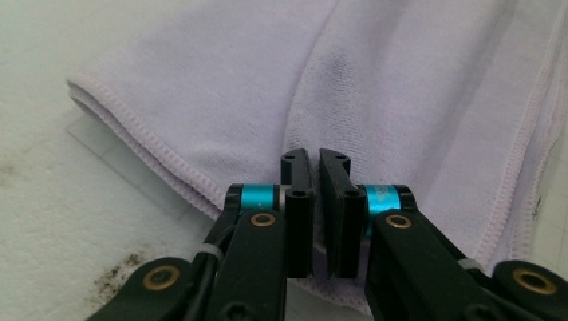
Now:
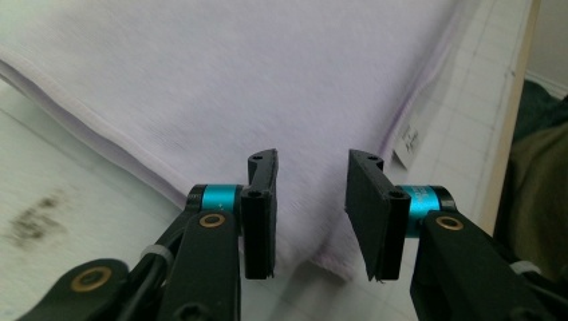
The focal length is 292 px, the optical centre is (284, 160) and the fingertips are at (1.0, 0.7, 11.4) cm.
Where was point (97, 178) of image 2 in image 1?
[185, 230]
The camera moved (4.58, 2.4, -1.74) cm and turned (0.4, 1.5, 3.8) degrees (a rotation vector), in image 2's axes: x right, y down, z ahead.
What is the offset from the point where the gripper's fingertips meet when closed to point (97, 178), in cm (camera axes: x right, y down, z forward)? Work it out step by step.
Same point in image 1: (185, 230)
Lens distortion: small
Without the rotation = (185, 230) rotated by (-0.4, -1.5, -3.8) degrees = (181, 240)
Parallax in x = 181 − 97 = 84 px
Pixels from centre = 181 − 284 = -103 px
Depth = (focal length × move right − pixels from centre × move ahead) / parallax = (292 × 4.58 − (-103) × (-1.74)) / 84 = (1337.36 − 179.22) / 84 = 1158.14 / 84 = 13.8 cm
Right of the camera = (x − centre x) × depth / focal length = (97 − 284) × 13.8 / 292 = -8.8 cm
Down from the camera = (y − centre y) × depth / focal length = (178 − 160) × 13.8 / 292 = 0.9 cm
From the fingertips = (right, down, depth) − fingertips = (-8.8, 0.9, 13.8) − (1.0, 0.7, 11.4) = (-9.8, 0.2, 2.4) cm
Between the fingers? no
